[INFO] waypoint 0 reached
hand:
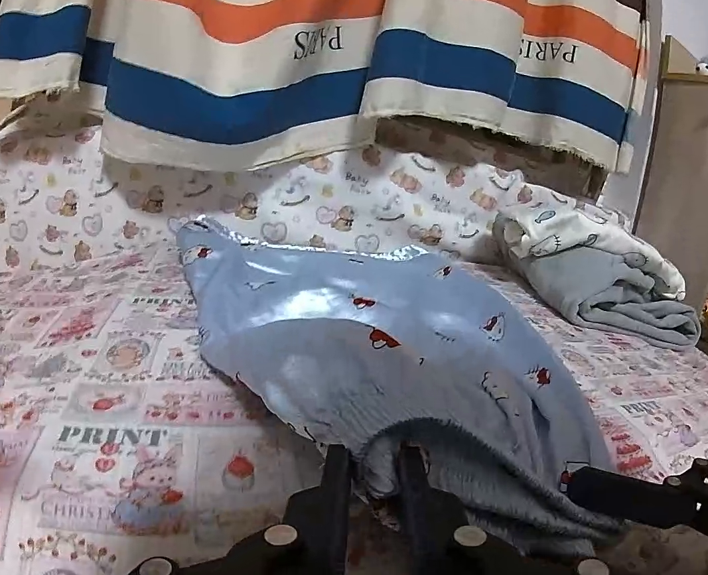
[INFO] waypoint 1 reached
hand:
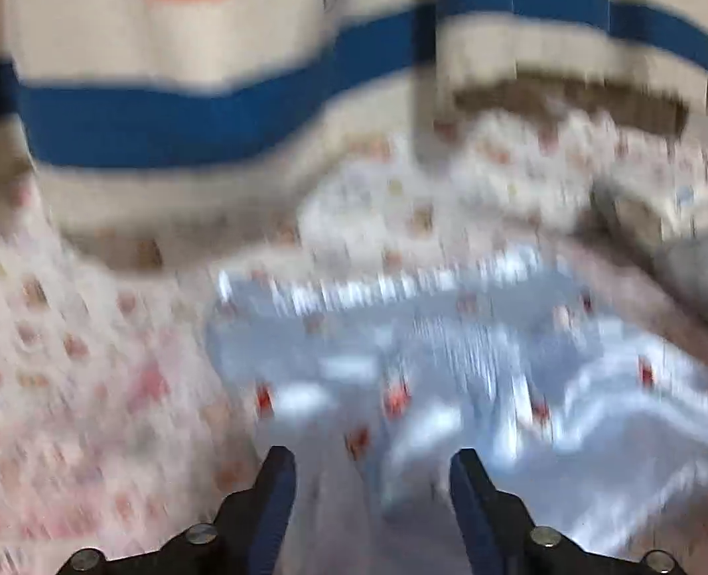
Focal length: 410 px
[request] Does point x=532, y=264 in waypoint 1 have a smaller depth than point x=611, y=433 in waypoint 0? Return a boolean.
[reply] False
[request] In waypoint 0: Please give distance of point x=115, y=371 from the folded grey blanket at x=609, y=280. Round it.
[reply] 0.48 m.
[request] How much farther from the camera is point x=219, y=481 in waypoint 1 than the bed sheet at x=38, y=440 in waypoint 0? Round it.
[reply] 0.04 m.
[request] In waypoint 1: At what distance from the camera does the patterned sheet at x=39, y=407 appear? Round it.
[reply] 0.24 m.
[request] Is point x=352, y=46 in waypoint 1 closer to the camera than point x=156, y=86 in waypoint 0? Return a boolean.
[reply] True
